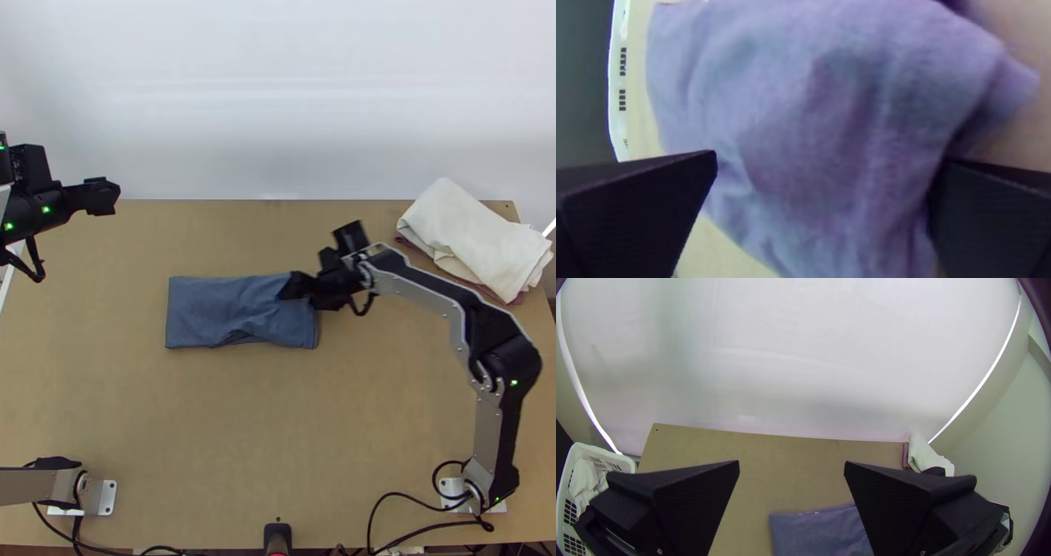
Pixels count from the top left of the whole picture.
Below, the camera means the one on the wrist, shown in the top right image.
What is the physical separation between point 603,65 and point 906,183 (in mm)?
1684

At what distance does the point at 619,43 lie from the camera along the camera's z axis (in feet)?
2.860

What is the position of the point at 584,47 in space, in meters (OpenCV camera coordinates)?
(-1.131, -0.408, 1.217)

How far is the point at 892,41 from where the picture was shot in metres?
0.076

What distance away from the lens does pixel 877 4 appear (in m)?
0.080

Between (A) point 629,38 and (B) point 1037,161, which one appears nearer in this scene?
(B) point 1037,161

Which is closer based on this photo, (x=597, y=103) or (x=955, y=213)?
(x=955, y=213)

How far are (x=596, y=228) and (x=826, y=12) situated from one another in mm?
89

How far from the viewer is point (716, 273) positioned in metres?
0.317

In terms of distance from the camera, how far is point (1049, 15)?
68 mm

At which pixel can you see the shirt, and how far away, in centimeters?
(804, 76), 9.5 centimeters

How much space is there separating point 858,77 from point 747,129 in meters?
0.050

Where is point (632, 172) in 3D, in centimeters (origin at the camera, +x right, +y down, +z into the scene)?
(-4.0, 1.0, 6.5)

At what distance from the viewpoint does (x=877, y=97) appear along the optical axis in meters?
0.084

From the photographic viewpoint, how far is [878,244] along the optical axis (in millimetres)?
96

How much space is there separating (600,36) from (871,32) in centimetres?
165.6

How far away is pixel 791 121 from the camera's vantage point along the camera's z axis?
0.101 m

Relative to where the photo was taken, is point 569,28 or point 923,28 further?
point 569,28
